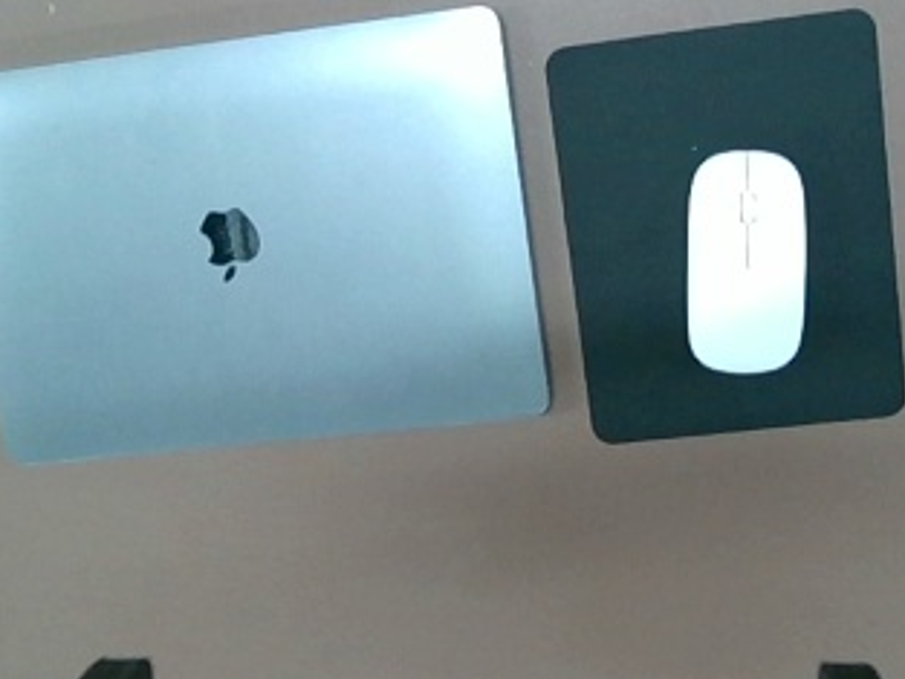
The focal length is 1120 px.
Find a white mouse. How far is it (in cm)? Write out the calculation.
Position in the image: (744, 281)
Edge pixels: (747, 151), (747, 374)
Apparent span = 374 - 151 = 223 px
Physical span ≈ 11.5 cm
Depth = focal length · physical span / apparent span = 1120 · 11.5 / 223 = 57.8 cm
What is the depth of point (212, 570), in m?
0.63
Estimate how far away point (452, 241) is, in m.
0.57
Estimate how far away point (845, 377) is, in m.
0.58
